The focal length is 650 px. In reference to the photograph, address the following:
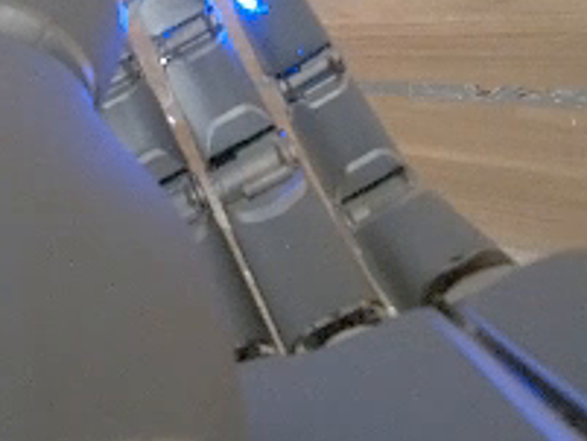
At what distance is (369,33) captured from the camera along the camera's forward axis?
46.5 centimetres

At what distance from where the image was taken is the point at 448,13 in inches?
16.65

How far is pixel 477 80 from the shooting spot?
47.7 cm

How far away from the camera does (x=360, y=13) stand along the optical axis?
0.446m
